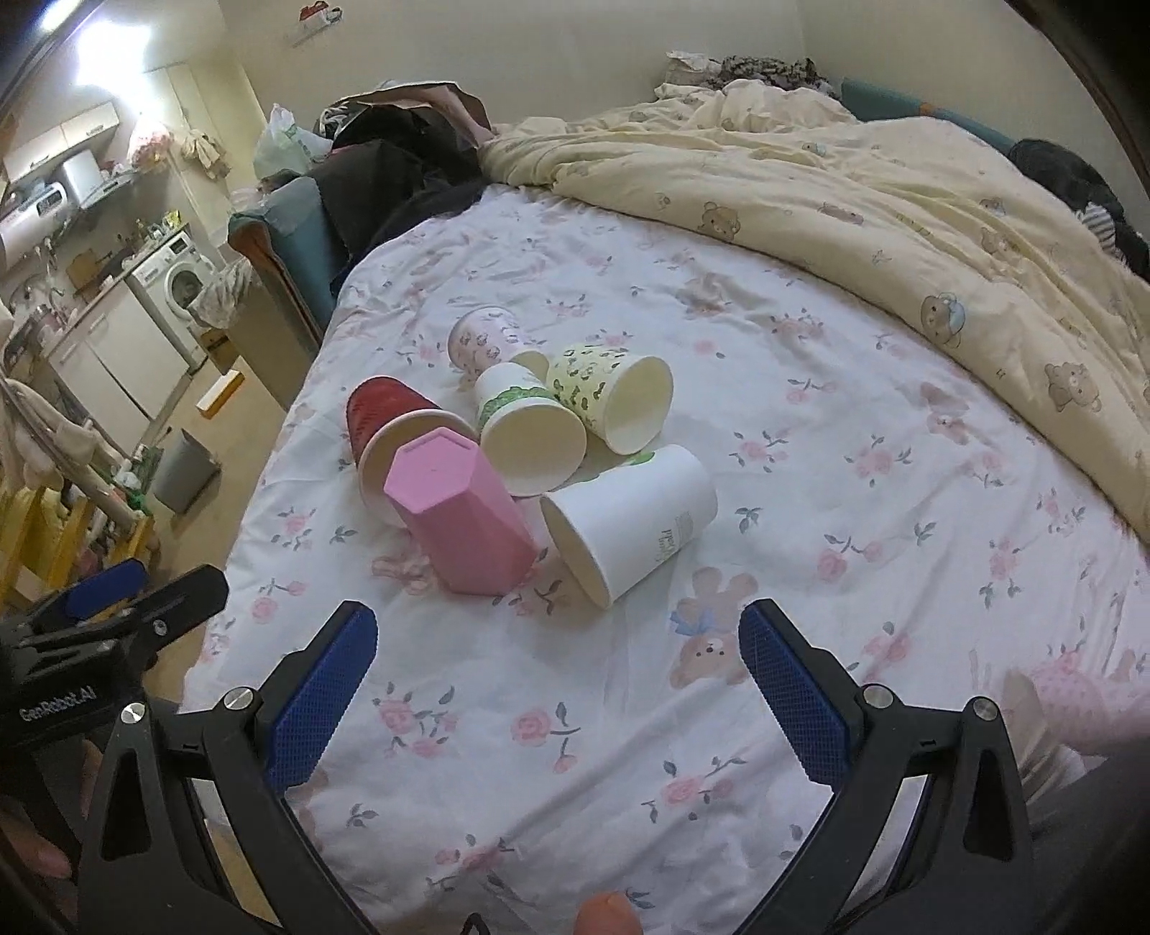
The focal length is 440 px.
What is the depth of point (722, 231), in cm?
45.0
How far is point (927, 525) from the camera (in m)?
0.21
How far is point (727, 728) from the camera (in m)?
0.18
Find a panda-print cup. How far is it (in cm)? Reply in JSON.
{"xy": [486, 335], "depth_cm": 34.1}
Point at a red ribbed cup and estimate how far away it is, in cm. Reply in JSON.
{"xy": [382, 418], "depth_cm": 26.6}
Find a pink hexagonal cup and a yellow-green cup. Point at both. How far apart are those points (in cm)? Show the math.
Pink hexagonal cup: at (461, 518), depth ≈ 21.1 cm
Yellow-green cup: at (612, 393), depth ≈ 27.0 cm
Gap across the image ≈ 10.8 cm
Depth gap = 27.0 - 21.1 = 5.9 cm
Distance = √(gap across the image² + depth gap²) = √(10.8² + 5.9²) = 12.3 cm
